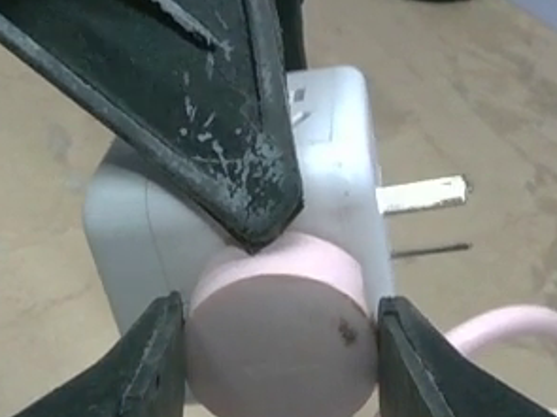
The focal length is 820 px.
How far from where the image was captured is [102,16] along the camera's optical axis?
152 mm

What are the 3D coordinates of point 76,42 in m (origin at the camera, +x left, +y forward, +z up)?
(0.037, 0.151, 0.031)

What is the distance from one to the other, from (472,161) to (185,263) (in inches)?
16.56

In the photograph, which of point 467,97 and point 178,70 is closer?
point 178,70

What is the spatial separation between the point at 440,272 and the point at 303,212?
332 millimetres

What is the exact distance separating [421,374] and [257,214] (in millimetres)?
50

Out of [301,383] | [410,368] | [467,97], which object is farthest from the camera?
[467,97]

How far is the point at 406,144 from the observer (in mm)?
548

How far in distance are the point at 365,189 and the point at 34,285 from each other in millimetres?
296

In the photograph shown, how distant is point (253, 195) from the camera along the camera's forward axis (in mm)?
145

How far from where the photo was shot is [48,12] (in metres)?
0.151

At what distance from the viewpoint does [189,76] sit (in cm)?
14.9

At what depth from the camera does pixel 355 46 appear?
0.624m

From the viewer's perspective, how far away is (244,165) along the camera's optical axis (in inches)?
5.75

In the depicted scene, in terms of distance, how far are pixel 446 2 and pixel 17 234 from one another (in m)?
0.438

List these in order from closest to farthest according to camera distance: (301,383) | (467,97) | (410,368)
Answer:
(410,368) → (301,383) → (467,97)

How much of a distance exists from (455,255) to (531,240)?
0.185 feet

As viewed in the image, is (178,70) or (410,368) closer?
(410,368)

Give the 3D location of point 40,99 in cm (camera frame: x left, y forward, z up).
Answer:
(14.7, 50.8, 6.8)

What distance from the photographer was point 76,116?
50.5cm

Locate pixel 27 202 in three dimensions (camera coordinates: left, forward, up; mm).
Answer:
(136, 447, 4)

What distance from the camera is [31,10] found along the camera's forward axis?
151 millimetres

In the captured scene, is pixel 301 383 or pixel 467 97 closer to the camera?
pixel 301 383
